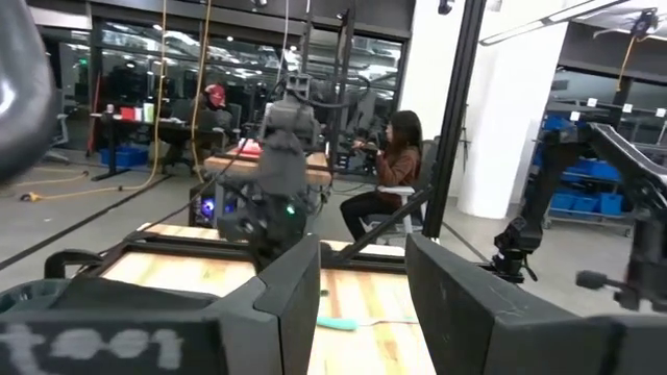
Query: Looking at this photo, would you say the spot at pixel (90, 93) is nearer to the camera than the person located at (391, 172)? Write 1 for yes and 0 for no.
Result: 0
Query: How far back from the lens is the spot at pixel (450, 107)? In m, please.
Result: 0.746
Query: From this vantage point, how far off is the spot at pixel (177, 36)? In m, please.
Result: 3.746
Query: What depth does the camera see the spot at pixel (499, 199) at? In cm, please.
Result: 413.2
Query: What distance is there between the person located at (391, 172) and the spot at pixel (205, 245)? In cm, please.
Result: 145.4
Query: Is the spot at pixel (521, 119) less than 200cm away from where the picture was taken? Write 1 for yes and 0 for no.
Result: 0
